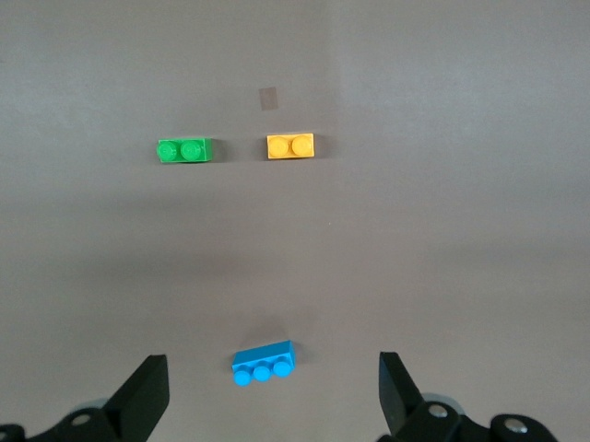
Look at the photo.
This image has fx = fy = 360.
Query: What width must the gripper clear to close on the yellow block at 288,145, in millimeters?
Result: My estimate is 31 mm.
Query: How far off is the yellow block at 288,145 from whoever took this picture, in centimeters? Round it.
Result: Around 47 cm.
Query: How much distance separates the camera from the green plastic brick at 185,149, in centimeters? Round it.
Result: Roughly 47 cm from the viewpoint.
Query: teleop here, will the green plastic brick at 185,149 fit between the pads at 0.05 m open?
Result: Yes
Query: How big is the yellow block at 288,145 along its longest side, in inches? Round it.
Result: It's about 2 in long.
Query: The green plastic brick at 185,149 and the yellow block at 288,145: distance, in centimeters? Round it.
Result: They're about 14 cm apart.
